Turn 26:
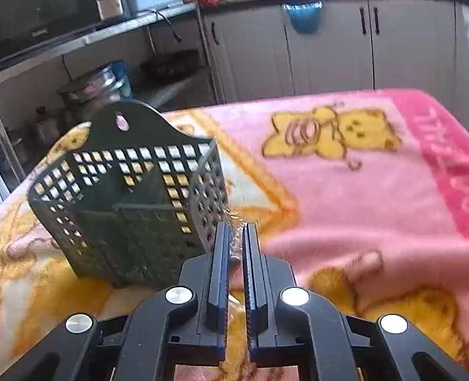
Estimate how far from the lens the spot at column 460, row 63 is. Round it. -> 41 inches
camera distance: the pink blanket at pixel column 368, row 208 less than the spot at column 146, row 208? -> no
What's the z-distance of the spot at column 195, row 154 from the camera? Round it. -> 10 inches
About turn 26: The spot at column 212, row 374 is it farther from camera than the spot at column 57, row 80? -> no
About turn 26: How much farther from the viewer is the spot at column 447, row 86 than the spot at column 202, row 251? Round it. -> 38 inches
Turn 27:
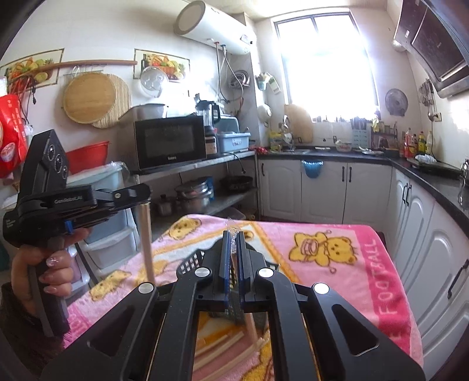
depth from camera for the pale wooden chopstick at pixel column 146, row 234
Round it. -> 7 inches
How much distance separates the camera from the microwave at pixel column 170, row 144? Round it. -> 35 inches
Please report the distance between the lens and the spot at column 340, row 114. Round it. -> 63 inches
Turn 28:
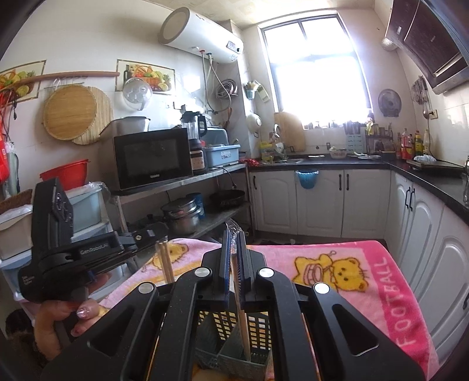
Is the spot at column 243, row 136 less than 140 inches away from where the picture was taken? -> yes
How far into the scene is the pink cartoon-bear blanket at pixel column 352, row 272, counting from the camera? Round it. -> 14 inches
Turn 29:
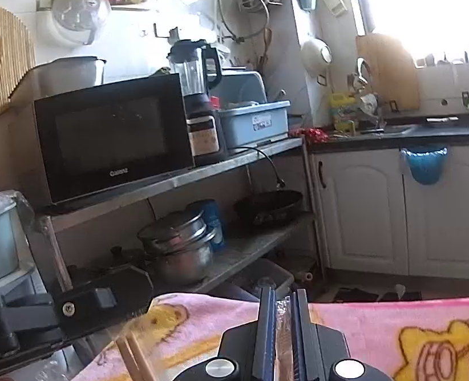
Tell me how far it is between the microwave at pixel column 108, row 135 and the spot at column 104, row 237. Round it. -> 21 inches
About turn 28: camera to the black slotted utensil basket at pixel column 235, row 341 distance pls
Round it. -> 7 inches
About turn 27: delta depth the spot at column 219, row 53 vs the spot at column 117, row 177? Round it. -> 28 inches
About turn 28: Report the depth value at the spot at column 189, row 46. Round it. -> 46 inches
